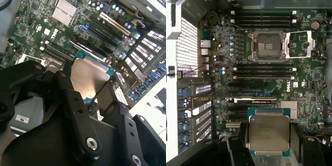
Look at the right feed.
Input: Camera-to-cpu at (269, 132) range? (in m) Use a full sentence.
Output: From where the picture was taken, the cpu at (269, 132) is about 0.156 metres away.
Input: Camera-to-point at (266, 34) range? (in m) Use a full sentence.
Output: From where the picture was taken, the point at (266, 34) is about 0.367 metres away.
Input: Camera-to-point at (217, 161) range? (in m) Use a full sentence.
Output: From where the picture was taken, the point at (217, 161) is about 0.106 metres away.
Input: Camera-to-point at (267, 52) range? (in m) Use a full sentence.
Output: From where the picture was taken, the point at (267, 52) is about 0.368 metres away.
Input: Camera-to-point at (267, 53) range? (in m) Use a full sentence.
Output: From where the picture was taken, the point at (267, 53) is about 0.368 metres away.
